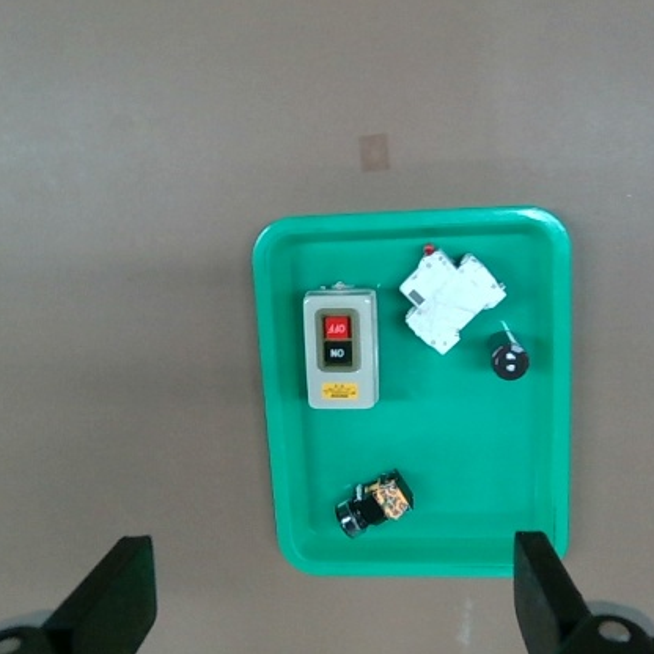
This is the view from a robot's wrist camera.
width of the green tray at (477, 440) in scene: 26.7 centimetres
